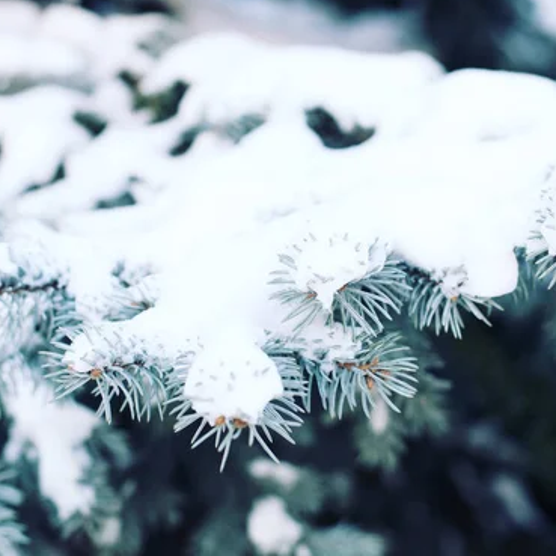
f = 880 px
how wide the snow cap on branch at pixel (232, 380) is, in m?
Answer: Looks like 0.03 m.
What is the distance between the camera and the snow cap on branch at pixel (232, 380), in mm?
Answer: Maybe 284 mm.
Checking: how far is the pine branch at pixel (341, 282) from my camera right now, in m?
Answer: 0.30 m or so.
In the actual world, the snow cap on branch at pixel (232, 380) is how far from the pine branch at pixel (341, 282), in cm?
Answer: It's about 5 cm.
